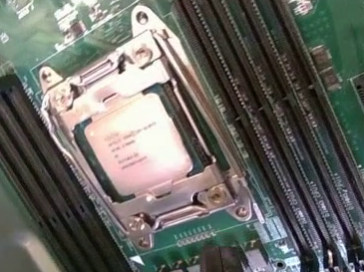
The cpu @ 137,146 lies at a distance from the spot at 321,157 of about 7.8cm.
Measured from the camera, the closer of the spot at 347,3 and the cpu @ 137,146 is the spot at 347,3.
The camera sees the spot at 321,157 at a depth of 15.6cm.
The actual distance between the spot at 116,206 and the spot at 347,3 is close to 13.3cm.
